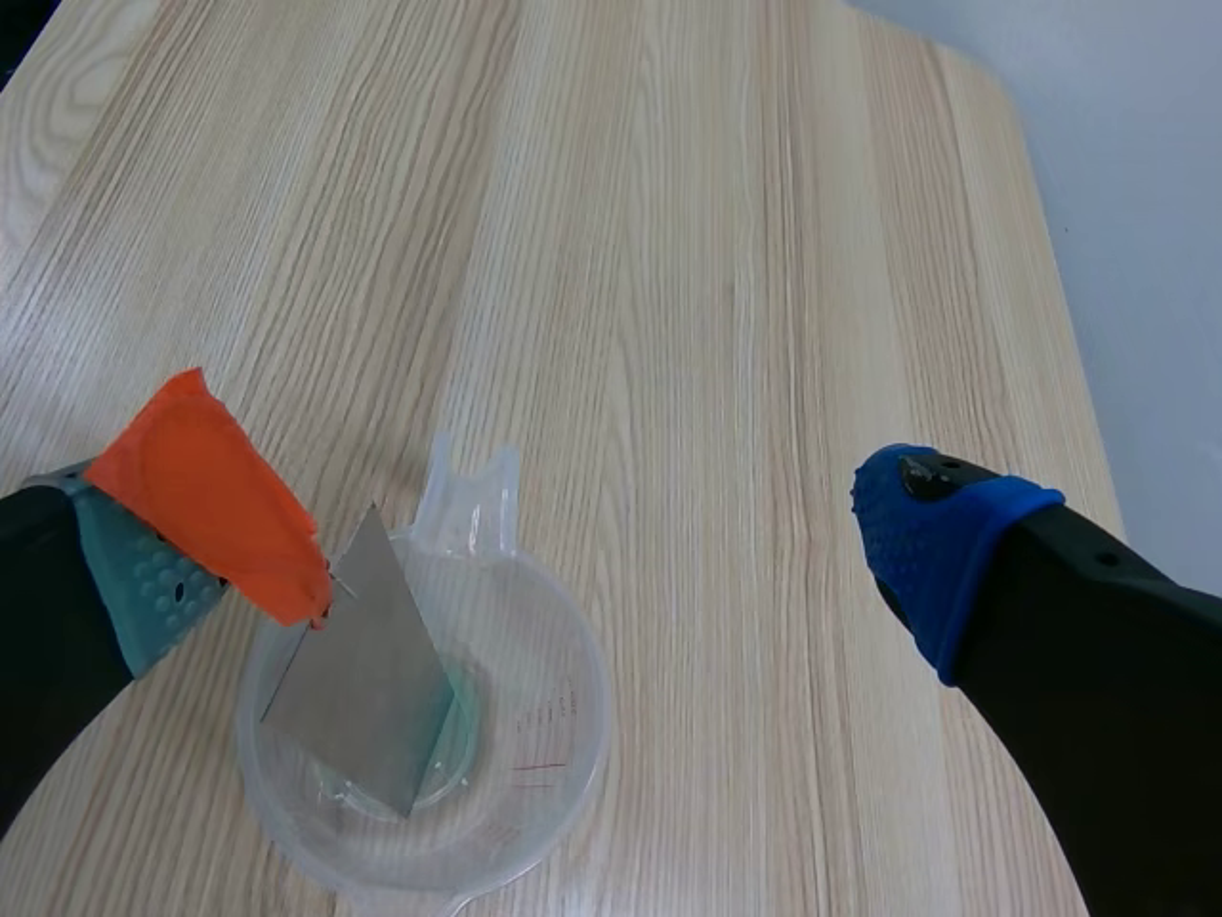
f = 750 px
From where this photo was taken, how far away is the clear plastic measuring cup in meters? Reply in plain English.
The camera is 0.276 m from the clear plastic measuring cup.
